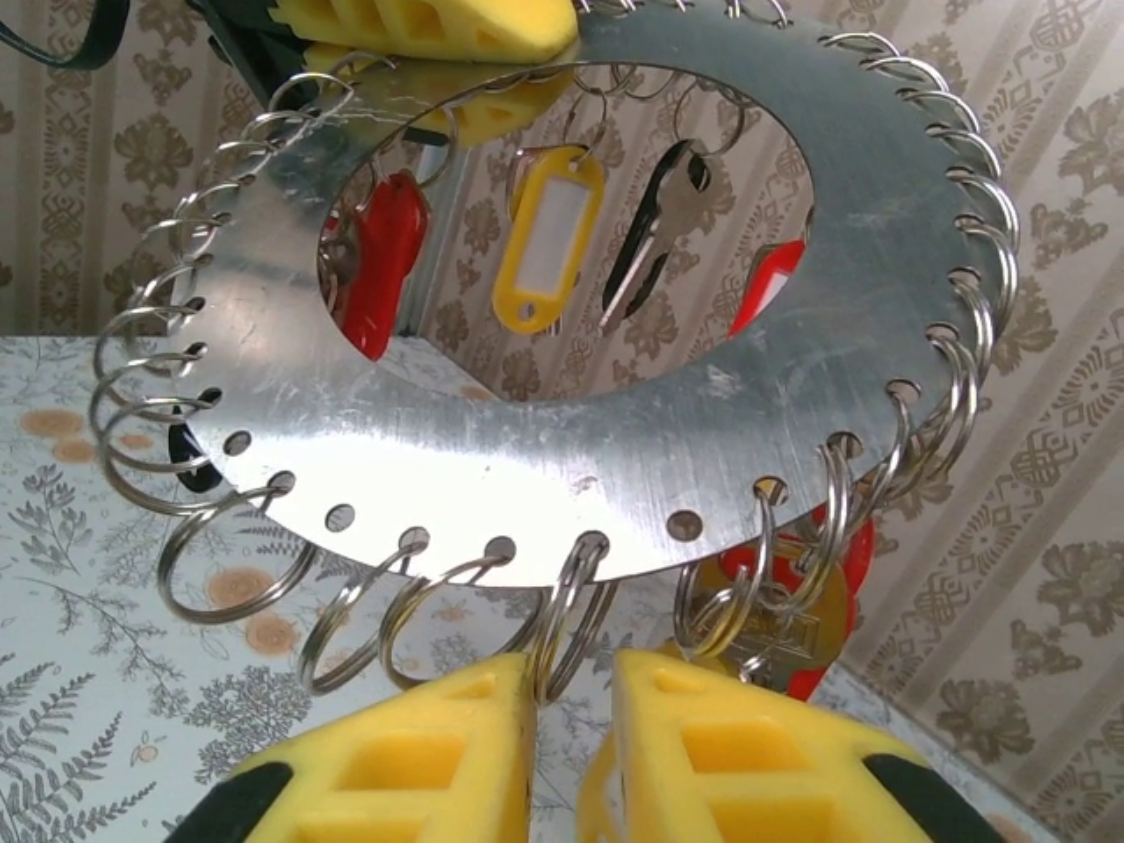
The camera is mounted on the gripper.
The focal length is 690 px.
What's the length of the vector from the red tag near (392, 229) to the wallpaper near (993, 598)?
(a) 1162 mm
(b) 5210 mm
(c) 548 mm
(d) 2460 mm
Answer: c
The yellow tag near (564, 185): how long?
(a) 28 mm
(b) 52 mm
Answer: b
I'm about to grab the yellow tag near (564, 185). How wide is it?
(a) 20 mm
(b) 82 mm
(c) 40 mm
Answer: a
